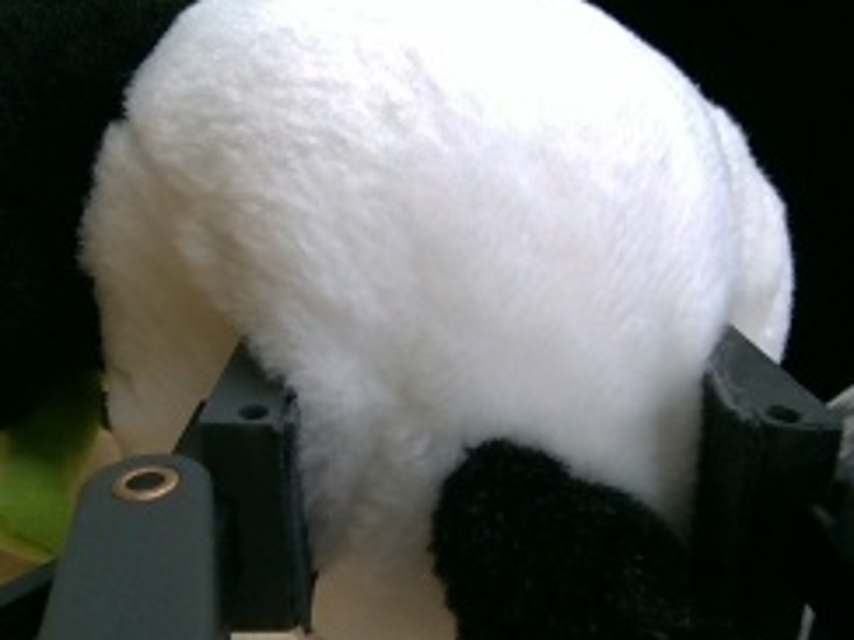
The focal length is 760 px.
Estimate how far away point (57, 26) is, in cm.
9.9
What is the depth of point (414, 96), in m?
0.08
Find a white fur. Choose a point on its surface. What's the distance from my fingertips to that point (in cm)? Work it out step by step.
Where the fingertips would meet: at (474, 359), depth ≈ 11.2 cm
White fur: at (425, 176), depth ≈ 7.9 cm
Forward = object depth − fingertip depth = 7.9 − 11.2 = -3.3 cm
Right of the fingertips ≈ -0.8 cm
Down from the fingertips ≈ -2.0 cm
Distance = √(forward² + right² + down²) = √((-3.3)² + (-0.8)² + (-2.0)²) = 3.9 cm
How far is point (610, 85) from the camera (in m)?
0.08
